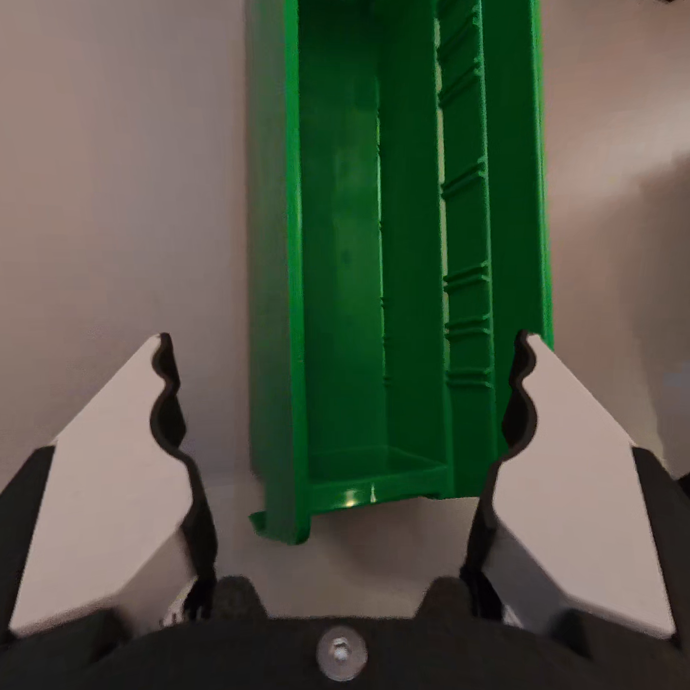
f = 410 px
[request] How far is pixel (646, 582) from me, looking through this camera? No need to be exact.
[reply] 6 centimetres or so.
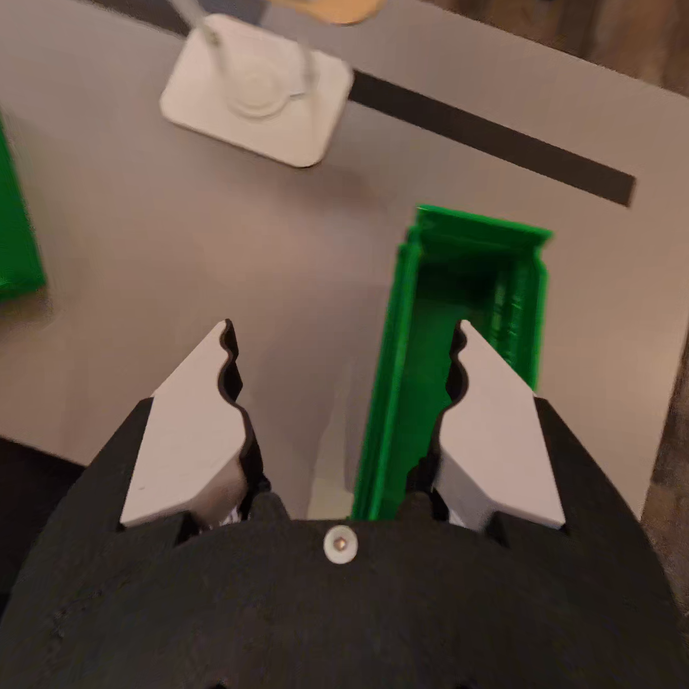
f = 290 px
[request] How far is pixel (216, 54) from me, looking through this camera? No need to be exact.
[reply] 39 centimetres or so.
